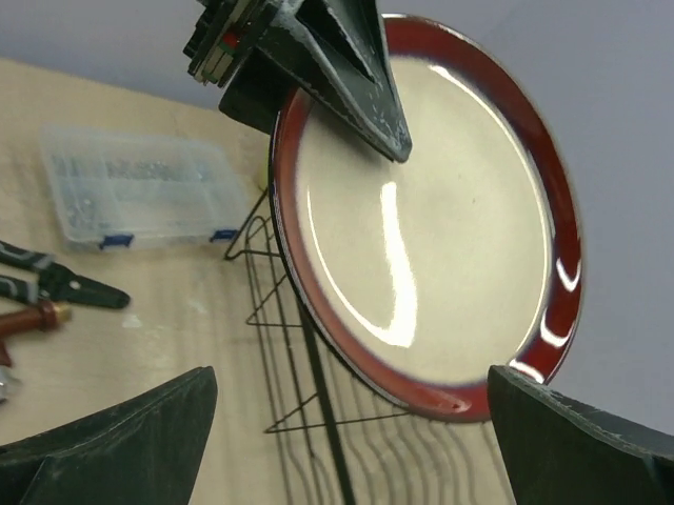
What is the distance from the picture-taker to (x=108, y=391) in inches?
15.88

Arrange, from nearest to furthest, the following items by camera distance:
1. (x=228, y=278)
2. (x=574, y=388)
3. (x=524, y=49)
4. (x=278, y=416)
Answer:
(x=278, y=416), (x=228, y=278), (x=574, y=388), (x=524, y=49)

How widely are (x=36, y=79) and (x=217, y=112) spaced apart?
0.772ft

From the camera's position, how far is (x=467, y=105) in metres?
0.25

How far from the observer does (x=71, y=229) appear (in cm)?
43.0

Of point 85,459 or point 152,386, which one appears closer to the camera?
point 85,459

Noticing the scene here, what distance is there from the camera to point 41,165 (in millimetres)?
487

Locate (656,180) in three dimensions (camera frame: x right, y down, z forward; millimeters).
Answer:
(422, -95, 579)

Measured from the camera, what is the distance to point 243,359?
1.630ft

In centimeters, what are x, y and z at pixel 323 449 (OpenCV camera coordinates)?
(-1.4, 21.3, 49.0)

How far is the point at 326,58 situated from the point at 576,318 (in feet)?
0.62

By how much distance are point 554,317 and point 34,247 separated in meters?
0.45

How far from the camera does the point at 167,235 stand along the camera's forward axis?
0.49 meters

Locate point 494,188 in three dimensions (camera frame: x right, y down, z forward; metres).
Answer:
(0.089, -0.036, 0.253)

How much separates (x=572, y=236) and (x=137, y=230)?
0.40m

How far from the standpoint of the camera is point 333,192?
0.20 m

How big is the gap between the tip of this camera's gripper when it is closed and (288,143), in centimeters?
9.6

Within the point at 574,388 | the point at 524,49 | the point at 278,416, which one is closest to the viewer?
the point at 278,416

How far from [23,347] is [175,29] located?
0.43 m

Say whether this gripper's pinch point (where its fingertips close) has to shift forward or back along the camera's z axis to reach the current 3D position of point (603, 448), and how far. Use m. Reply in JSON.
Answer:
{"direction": "back", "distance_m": 0.071}

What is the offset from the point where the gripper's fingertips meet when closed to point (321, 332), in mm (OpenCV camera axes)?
(-10, -8, 23)

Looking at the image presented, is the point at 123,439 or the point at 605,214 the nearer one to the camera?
the point at 123,439

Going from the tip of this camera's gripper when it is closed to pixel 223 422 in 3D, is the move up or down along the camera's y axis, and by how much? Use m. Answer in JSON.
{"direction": "down", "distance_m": 0.127}

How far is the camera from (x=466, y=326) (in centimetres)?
22.0

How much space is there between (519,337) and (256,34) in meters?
0.19

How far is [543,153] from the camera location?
271 millimetres
